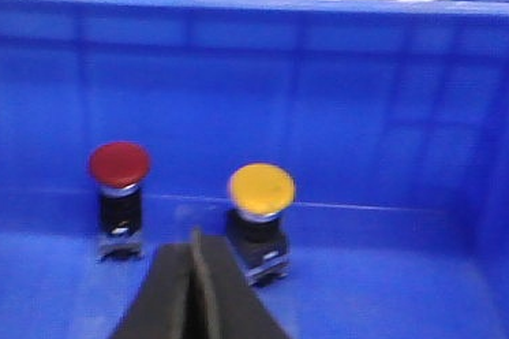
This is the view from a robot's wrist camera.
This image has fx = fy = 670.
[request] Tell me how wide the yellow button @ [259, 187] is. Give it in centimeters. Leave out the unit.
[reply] 3.7
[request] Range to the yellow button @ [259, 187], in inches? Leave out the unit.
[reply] 15.1
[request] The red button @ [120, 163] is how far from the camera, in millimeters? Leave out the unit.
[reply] 403
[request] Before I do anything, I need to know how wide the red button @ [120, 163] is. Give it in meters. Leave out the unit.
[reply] 0.036
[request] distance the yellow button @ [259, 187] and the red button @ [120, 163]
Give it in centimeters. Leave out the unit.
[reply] 8.5
